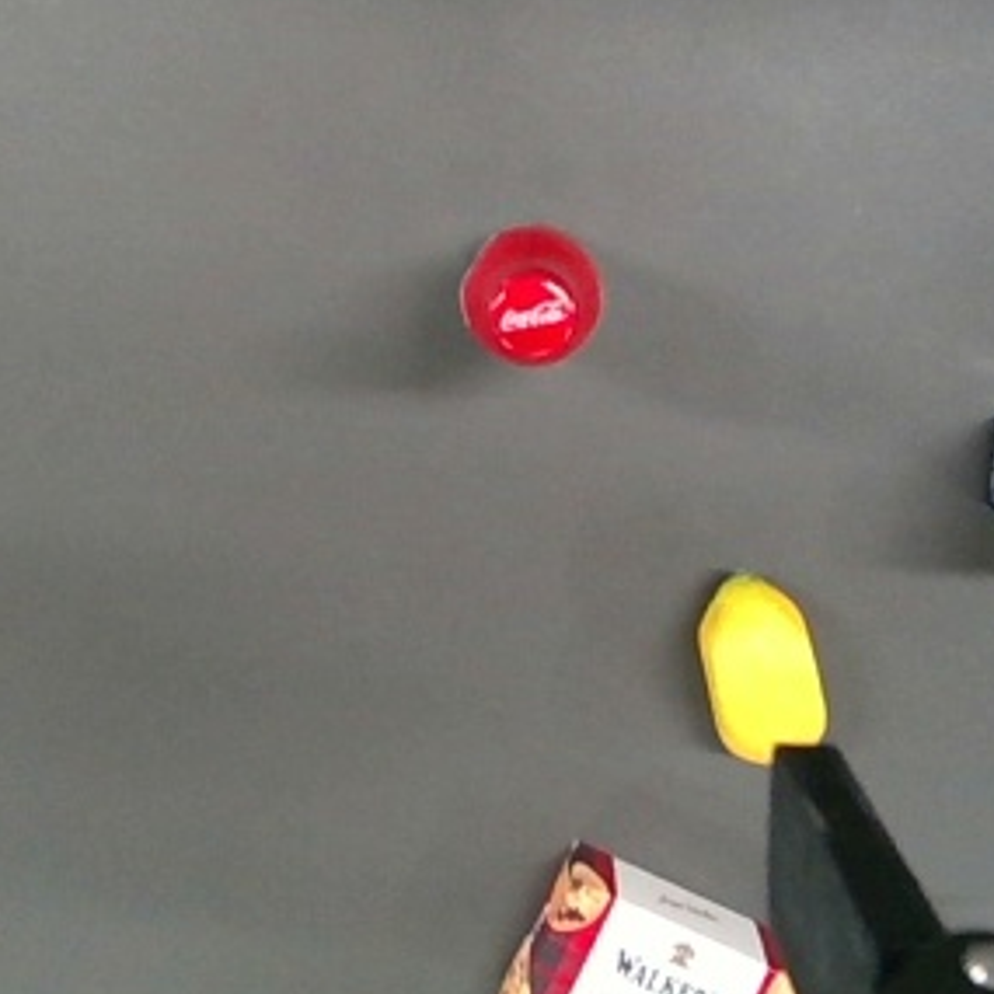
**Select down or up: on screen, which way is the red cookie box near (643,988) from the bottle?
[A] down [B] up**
A

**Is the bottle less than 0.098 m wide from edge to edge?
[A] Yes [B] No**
A

